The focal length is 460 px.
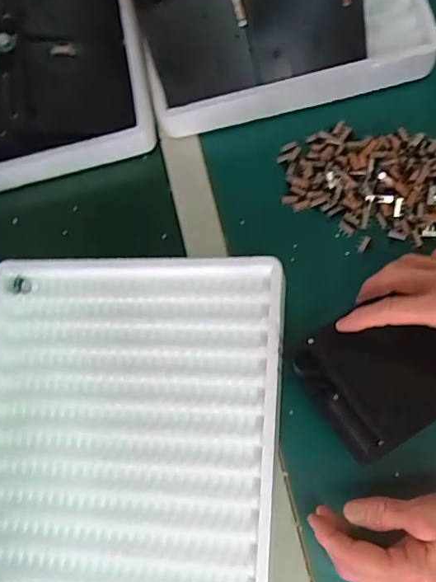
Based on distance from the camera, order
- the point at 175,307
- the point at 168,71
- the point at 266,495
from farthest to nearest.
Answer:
the point at 168,71 → the point at 175,307 → the point at 266,495

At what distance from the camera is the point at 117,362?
43.5cm

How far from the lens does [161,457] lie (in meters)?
0.393

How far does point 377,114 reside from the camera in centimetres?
50.1

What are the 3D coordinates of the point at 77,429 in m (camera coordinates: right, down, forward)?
(-0.129, 0.129, 0.423)

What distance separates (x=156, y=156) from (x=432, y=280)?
1.095 feet

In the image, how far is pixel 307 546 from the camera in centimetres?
36.0

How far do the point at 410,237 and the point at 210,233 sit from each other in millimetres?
196

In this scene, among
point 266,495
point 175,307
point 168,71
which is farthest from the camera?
point 168,71

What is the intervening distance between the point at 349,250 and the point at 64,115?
1.044 ft

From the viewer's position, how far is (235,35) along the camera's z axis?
48.9cm

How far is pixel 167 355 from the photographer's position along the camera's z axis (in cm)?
42.4

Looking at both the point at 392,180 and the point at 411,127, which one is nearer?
the point at 392,180

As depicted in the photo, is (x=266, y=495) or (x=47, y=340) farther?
(x=47, y=340)

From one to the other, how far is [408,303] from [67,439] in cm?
31.8

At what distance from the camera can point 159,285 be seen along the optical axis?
1.472 ft

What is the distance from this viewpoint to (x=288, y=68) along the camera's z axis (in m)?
0.496

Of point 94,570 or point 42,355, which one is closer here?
point 94,570

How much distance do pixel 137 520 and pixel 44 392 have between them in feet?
0.496

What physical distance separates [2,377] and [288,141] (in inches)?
14.80

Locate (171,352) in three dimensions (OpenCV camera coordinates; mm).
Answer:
(-42, 58, 424)

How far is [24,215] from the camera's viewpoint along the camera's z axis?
0.543m

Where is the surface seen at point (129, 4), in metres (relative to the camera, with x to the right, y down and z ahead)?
(-0.081, -0.266, 0.488)
